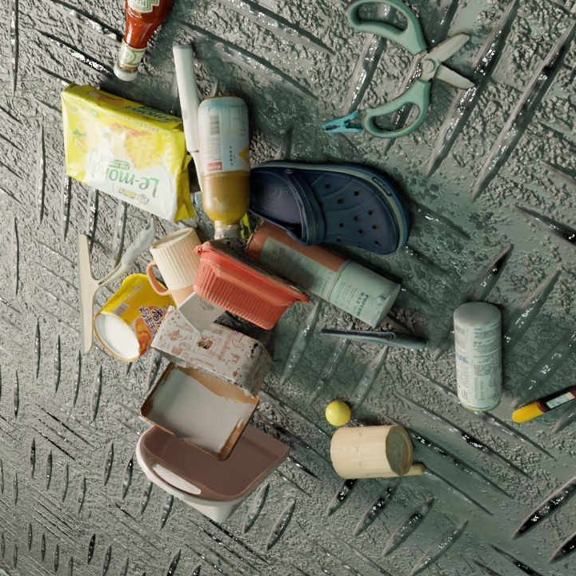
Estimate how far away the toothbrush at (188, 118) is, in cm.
101.4
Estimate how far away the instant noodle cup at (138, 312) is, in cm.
132.3
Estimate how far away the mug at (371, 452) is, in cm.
118.4
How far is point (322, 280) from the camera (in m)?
1.000
